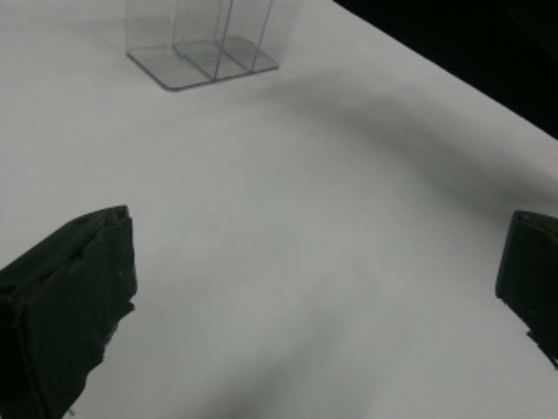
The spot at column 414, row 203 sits 27.4 cm from the camera.
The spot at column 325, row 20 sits 48.3 cm from the camera.
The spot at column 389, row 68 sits 43.7 cm from the camera.
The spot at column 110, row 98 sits 24.9 cm from the camera.
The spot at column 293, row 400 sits 15.5 cm from the camera.
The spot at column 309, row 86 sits 34.7 cm from the camera.
